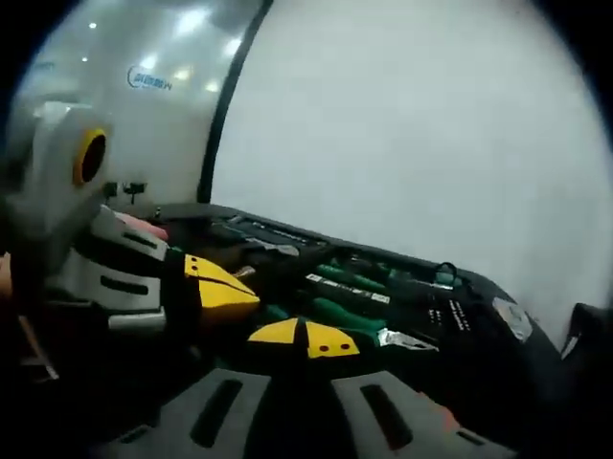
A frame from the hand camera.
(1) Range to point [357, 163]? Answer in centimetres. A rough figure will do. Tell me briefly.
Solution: About 61 centimeters.
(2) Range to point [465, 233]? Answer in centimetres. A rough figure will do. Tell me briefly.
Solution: About 47 centimeters.
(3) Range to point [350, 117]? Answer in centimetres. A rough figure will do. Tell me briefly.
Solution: About 60 centimeters.
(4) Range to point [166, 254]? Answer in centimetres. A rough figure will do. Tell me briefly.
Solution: About 11 centimeters.
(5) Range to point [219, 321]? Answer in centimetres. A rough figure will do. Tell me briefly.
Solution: About 10 centimeters.
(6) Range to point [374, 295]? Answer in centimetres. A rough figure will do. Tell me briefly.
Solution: About 21 centimeters.
